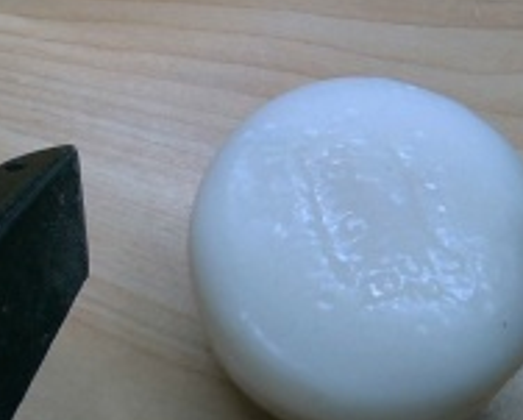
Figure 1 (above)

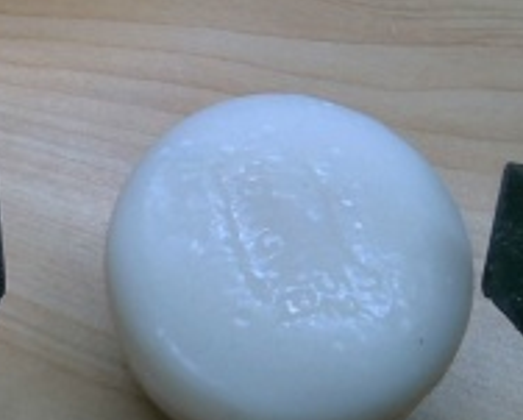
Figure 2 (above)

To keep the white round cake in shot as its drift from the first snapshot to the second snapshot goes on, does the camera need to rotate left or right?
left
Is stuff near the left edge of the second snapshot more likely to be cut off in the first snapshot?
no
